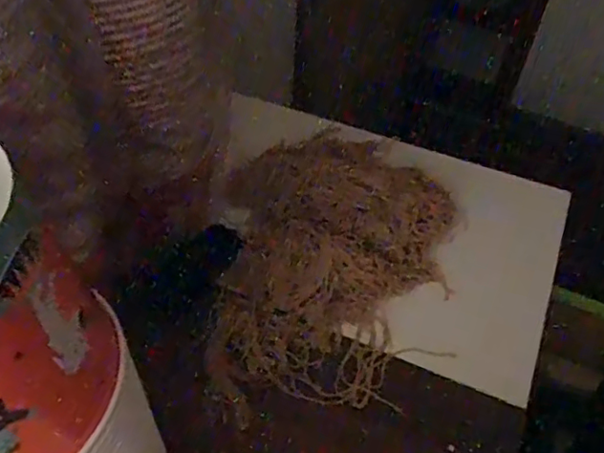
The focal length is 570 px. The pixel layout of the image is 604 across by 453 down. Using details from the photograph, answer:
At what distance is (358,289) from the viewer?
2.039ft

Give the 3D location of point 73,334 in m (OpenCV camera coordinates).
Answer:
(-0.110, 0.052, 0.275)

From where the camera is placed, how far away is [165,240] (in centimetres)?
63.9

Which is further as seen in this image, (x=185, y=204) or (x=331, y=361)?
(x=185, y=204)

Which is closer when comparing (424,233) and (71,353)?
(71,353)

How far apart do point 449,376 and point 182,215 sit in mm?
340

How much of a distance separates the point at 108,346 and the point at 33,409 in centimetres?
7.2

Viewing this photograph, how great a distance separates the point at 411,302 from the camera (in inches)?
25.29

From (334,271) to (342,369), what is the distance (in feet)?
0.336

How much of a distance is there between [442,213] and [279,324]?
257 millimetres

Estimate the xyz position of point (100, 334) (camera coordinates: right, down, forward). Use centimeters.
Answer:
(-11.1, 6.0, 31.6)

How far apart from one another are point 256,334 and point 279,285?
2.26 inches

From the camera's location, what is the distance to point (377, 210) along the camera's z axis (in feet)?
2.184

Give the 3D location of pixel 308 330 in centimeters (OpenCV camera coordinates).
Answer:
(0.7, 11.0, 60.4)

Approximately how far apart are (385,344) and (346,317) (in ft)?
0.164

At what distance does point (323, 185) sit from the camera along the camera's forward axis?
653 millimetres

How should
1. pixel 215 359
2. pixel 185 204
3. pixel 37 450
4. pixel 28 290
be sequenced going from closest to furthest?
pixel 28 290 → pixel 37 450 → pixel 215 359 → pixel 185 204

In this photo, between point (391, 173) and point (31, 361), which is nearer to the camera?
point (31, 361)

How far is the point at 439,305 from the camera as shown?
647 millimetres

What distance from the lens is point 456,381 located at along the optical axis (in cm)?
58.8

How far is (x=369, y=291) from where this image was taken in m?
0.623

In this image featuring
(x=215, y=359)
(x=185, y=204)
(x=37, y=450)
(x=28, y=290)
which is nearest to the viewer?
(x=28, y=290)

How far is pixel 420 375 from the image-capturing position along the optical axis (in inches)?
23.20
